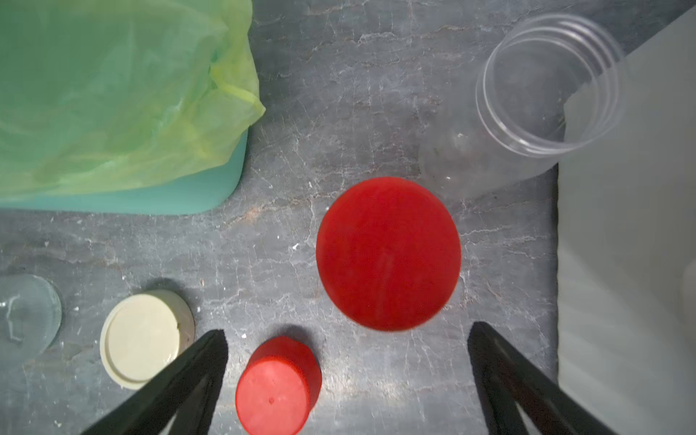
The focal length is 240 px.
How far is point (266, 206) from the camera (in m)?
0.25
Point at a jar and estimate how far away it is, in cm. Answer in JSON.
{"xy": [496, 141], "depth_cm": 12.7}
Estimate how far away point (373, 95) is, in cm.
25.3
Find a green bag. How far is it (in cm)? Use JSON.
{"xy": [131, 104], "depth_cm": 10.0}
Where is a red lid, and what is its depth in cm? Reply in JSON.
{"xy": [388, 240], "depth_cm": 10.8}
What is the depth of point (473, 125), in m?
0.13
